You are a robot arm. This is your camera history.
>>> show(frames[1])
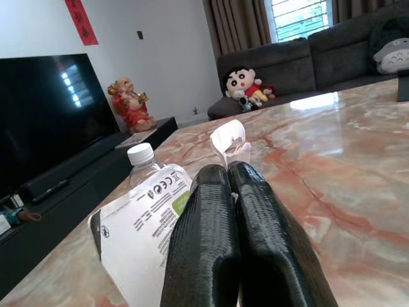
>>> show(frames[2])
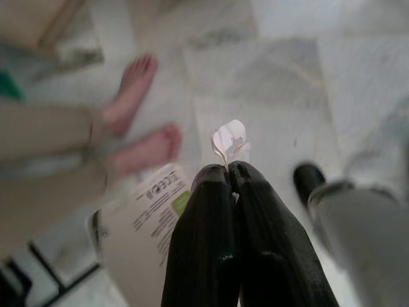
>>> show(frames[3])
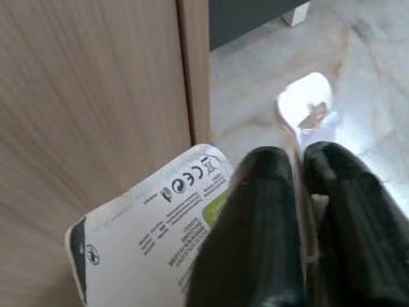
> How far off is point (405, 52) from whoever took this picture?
34.4 inches
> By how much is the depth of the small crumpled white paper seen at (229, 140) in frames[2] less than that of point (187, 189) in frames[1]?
2.6 inches
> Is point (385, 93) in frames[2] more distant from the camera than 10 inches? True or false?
true
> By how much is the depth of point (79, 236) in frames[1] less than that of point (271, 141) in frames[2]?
7.1 inches
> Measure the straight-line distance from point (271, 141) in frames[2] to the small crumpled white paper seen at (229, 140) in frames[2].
20.7 inches
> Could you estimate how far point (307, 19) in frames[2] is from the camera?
23.9 inches
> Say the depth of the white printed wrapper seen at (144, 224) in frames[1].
6.1 inches
